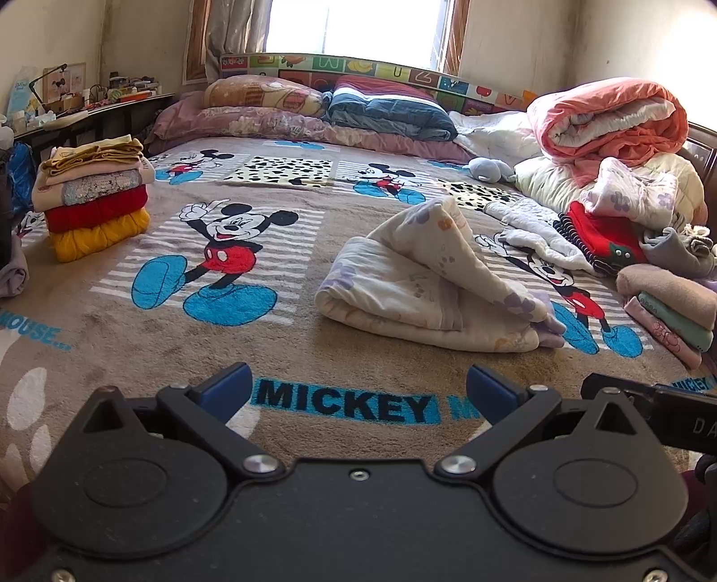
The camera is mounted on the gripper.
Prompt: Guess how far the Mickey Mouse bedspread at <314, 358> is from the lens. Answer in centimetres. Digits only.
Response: 33.7

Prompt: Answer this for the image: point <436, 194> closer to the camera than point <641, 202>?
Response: No

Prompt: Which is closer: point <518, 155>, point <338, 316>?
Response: point <338, 316>

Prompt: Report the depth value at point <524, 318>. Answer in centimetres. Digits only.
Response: 37.9

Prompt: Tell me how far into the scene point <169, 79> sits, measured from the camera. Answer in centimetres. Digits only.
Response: 149.2

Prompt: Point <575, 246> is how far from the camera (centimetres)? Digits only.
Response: 62.7

